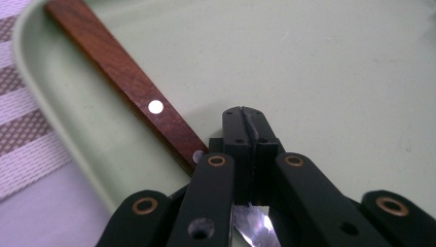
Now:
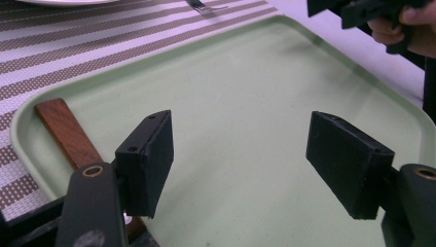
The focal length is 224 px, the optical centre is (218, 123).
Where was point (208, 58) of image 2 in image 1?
out of view
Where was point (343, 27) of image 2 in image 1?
out of view
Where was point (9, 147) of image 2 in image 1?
[16, 67]
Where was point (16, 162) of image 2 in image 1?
[26, 89]
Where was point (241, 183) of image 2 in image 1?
hidden
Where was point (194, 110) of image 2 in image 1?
[256, 48]
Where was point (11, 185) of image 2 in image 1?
[22, 121]
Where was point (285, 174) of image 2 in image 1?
[359, 150]
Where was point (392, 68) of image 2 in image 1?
out of view
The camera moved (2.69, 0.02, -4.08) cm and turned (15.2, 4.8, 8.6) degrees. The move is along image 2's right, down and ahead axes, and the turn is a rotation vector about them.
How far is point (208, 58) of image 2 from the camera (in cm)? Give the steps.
Same point in image 1: out of view, so can't triangulate
Depth by eye ≈ 23.7 cm
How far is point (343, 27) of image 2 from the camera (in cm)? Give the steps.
Same point in image 1: out of view, so can't triangulate
Depth by eye ≈ 22.8 cm
